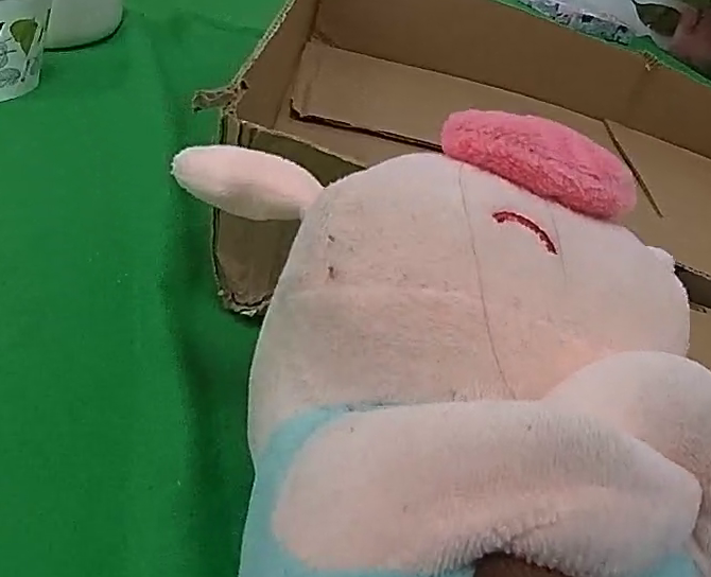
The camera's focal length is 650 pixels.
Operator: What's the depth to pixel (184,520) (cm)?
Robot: That's 20.0 cm.
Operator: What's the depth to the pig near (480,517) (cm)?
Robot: That's 8.4 cm.
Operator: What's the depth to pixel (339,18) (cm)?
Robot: That's 56.0 cm.
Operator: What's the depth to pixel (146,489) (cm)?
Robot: That's 20.6 cm.
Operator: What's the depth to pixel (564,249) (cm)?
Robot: That's 12.4 cm.
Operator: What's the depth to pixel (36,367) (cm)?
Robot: That's 23.7 cm.
